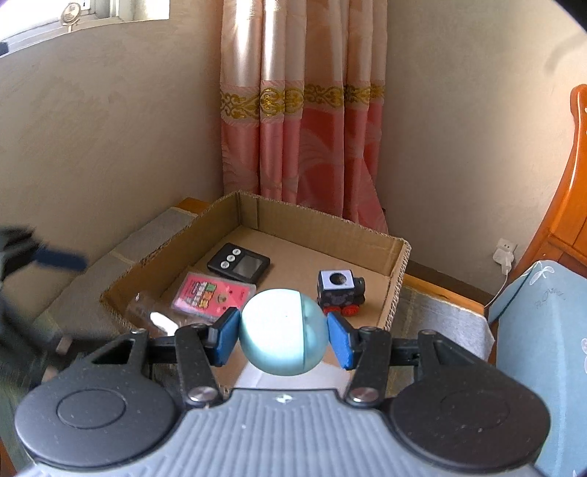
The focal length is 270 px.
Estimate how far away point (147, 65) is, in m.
0.318
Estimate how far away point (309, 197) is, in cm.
72.6
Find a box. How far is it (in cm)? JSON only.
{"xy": [302, 240], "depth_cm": 38.5}
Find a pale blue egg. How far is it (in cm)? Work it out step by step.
Pixel: (284, 328)
Opposite edges: (239, 332), (328, 332)
Size in pixels = 328 − 239 = 89 px
Physical size ≈ 4.2 cm
Depth = focal length × physical size / size in pixels = 270 × 4.2 / 89 = 12.7 cm
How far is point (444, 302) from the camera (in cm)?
32.6
